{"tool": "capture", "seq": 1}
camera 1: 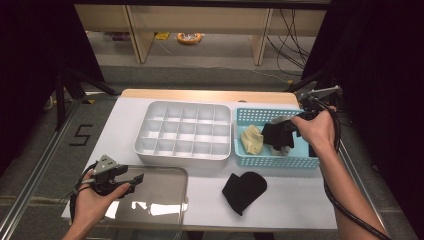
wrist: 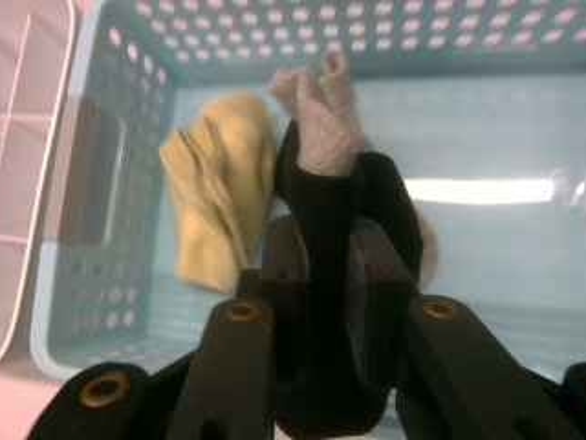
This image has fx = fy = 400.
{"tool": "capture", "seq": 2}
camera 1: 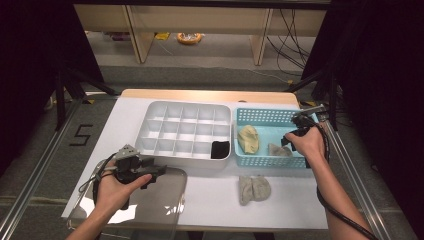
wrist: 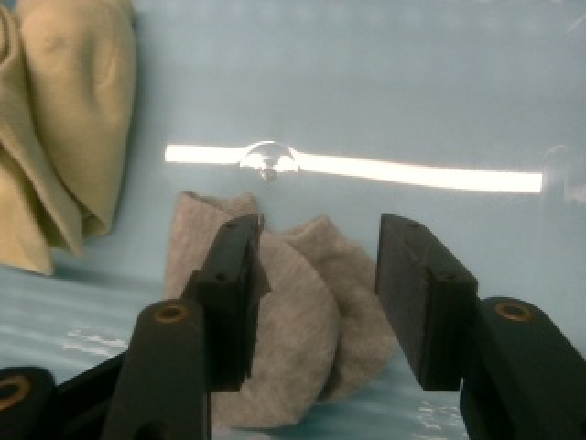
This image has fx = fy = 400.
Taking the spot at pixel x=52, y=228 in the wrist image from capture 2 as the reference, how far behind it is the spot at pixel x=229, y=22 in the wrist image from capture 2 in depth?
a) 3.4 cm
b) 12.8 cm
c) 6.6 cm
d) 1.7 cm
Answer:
a
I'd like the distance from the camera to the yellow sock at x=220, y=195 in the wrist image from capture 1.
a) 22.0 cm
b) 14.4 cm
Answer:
a
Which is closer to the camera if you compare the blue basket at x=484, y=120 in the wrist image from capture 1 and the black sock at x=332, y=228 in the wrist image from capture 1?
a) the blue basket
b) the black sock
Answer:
b
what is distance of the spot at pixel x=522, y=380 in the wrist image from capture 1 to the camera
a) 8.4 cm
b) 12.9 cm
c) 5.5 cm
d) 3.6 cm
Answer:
c
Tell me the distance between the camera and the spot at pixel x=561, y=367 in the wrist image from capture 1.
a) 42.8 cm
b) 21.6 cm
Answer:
b
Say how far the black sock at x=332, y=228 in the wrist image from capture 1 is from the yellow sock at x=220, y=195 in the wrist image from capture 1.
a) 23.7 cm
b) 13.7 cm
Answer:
b
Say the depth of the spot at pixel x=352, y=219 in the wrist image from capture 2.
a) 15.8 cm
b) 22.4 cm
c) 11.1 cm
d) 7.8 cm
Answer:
a
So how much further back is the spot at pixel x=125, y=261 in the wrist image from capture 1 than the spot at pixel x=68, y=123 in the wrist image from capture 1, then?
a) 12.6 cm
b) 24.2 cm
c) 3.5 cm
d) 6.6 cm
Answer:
c
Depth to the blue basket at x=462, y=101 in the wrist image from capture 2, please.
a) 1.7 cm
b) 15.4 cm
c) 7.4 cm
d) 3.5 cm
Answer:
b
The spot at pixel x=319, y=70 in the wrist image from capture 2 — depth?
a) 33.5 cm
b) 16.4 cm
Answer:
b
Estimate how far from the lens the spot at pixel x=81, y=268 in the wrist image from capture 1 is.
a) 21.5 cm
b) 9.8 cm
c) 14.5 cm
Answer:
a
